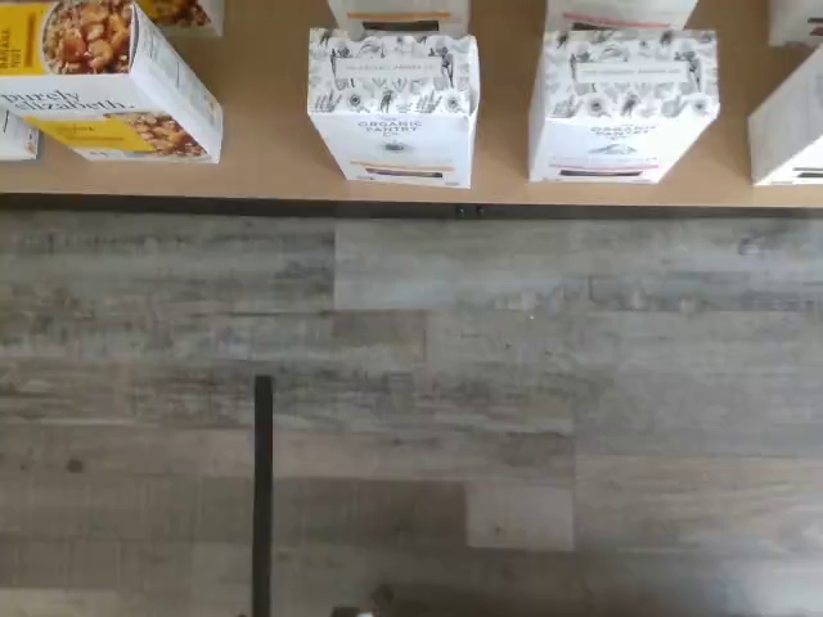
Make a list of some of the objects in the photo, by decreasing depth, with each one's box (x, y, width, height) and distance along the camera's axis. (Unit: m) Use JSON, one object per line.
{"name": "yellow and white box", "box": [0, 111, 39, 50], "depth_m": 0.729}
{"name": "white patterned box", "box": [748, 49, 75, 136], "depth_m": 0.635}
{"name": "yellow and white box", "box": [0, 0, 222, 163], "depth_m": 0.559}
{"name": "white patterned box", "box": [307, 30, 173, 158], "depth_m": 0.558}
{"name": "white patterned box", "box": [530, 30, 190, 154], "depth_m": 0.550}

